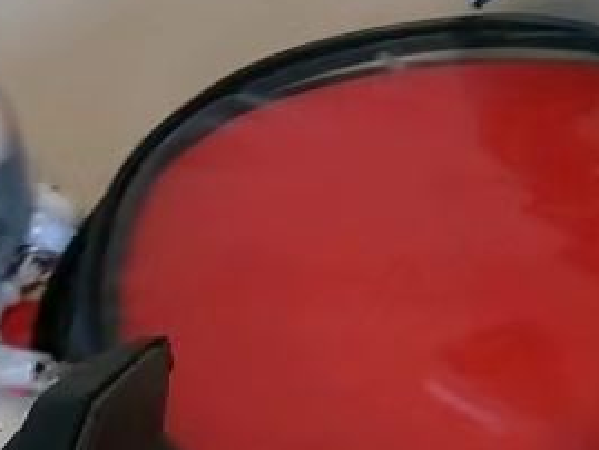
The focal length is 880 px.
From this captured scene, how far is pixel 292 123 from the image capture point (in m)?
0.240

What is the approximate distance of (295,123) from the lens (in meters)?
0.240

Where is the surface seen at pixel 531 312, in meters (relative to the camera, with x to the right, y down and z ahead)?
(0.050, 0.019, 0.186)

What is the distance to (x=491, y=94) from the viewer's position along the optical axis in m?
0.244

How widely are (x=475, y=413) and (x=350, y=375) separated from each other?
0.088ft

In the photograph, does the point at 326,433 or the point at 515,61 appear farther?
the point at 515,61

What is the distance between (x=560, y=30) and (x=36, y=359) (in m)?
0.174

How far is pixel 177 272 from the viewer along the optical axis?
0.201 m

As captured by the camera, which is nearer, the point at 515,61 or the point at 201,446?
the point at 201,446

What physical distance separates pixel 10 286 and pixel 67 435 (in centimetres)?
12.6

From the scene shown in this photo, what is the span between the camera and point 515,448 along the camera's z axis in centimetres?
16.1

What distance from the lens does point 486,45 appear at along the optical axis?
0.849 ft

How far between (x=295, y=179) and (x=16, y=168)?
0.065 meters

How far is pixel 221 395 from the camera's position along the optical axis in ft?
0.578

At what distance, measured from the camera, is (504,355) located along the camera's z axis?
177 mm

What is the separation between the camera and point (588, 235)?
204mm

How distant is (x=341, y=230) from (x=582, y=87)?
0.277ft

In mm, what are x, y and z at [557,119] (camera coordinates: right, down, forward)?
(69, -28, 236)

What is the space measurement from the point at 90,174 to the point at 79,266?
0.039 m

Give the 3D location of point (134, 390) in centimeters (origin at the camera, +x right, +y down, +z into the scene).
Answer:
(-2.0, 2.0, 10.8)
